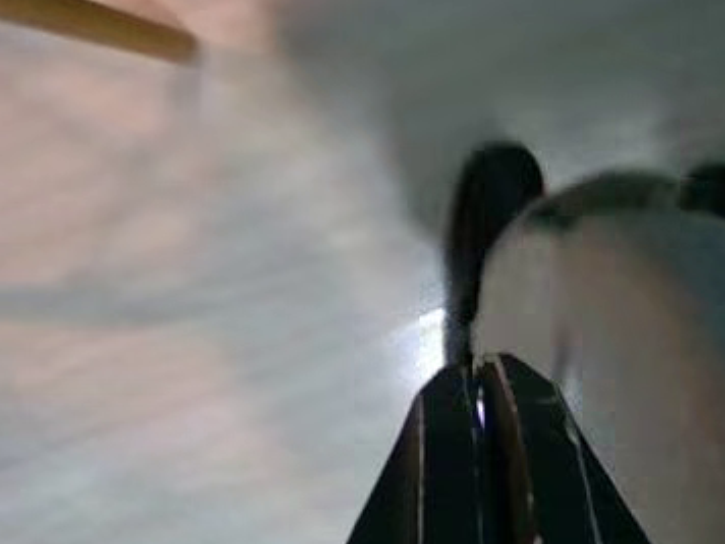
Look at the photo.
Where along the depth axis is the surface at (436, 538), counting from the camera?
74 mm
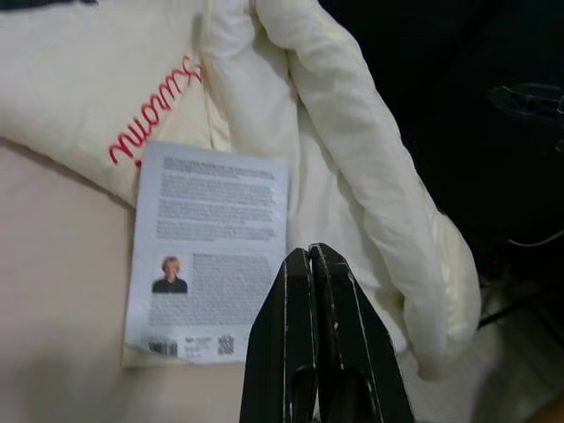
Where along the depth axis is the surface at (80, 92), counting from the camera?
343 mm
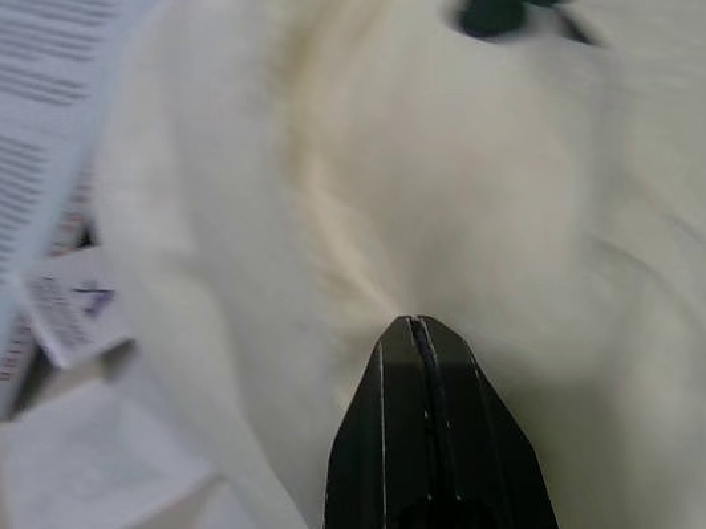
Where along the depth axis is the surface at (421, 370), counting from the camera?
83 mm
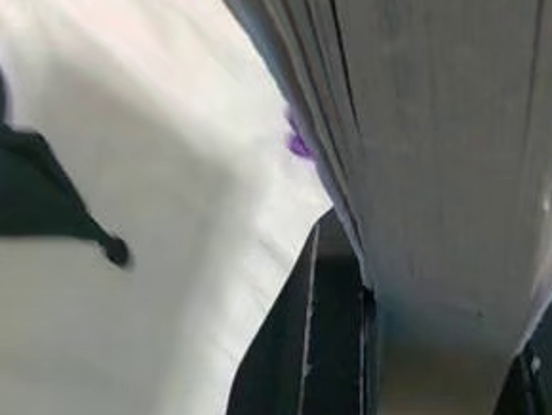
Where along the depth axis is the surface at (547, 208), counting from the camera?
59 mm
